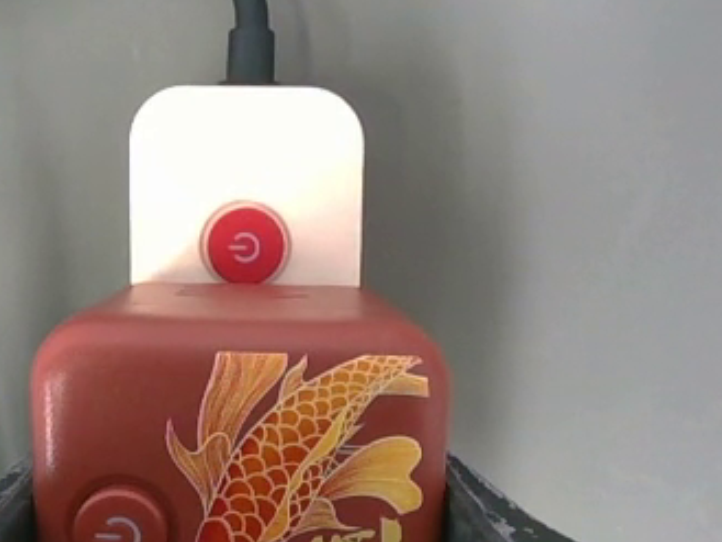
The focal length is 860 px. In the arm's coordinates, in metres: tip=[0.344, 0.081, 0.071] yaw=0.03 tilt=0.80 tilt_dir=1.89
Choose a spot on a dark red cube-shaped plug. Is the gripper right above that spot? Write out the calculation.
Dark red cube-shaped plug: pixel (238, 439)
Spot straight below the gripper: (243, 466)
Offset right in the picture ≈ 0.010 m
Offset up in the picture ≈ 0.013 m
Picture right, in the arm's axes = (cos(yaw), sin(yaw)) = (cos(0.03), sin(0.03)) = (1.000, 0.030)
Picture up, in the arm's axes = (-sin(yaw), cos(yaw)) = (-0.030, 1.000)
Move = offset right × picture right + offset up × picture up = 0.010 × (1.000, 0.030) + 0.013 × (-0.030, 1.000) = (0.010, 0.013) m
Goal = tip + move = (0.344, 0.081) + (0.010, 0.013) = (0.354, 0.094) m
Length of the move = √(0.010² + 0.013²) = 0.016 m
Lined up (within 0.02 m)? 0.016 < 0.02, so yes
